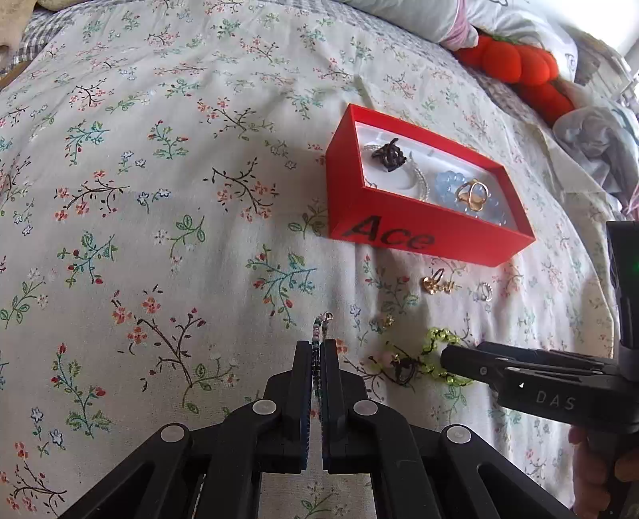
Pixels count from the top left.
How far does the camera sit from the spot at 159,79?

Approximately 0.230 m

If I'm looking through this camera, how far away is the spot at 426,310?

Approximately 0.202 m

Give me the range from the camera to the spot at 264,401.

Approximately 0.081 m

